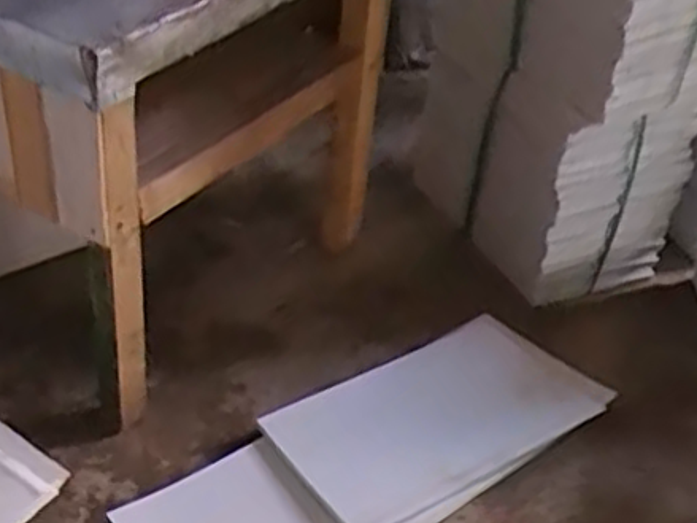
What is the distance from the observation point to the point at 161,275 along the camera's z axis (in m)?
1.072

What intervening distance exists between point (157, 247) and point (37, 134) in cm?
35.7

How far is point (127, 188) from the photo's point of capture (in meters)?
0.748

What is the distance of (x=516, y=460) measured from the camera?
855 mm

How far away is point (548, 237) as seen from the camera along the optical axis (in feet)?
3.362

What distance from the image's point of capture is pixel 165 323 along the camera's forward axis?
1.001 m

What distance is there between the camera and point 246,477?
822mm

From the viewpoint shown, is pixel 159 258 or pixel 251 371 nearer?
pixel 251 371

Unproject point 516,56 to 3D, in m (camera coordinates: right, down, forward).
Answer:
(0.169, -0.208, 1.034)

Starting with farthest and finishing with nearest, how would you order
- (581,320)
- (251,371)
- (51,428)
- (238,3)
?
(581,320) → (251,371) → (51,428) → (238,3)

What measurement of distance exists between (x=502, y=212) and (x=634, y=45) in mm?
247

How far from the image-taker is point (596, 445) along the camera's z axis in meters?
0.916

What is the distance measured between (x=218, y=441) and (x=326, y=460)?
0.108 meters

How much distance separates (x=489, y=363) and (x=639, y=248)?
262 millimetres

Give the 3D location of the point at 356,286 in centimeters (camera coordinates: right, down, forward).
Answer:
(0.7, 3.1, 108.4)

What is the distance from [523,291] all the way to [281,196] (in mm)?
335

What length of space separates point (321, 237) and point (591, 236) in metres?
0.306

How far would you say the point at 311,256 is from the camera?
114.6 centimetres

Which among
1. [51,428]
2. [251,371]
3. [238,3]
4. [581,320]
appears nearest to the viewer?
[238,3]

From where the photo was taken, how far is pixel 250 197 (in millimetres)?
1212

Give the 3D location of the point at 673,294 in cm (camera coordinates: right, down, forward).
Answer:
(36.4, 4.2, 112.2)

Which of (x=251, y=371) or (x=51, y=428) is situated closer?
(x=51, y=428)
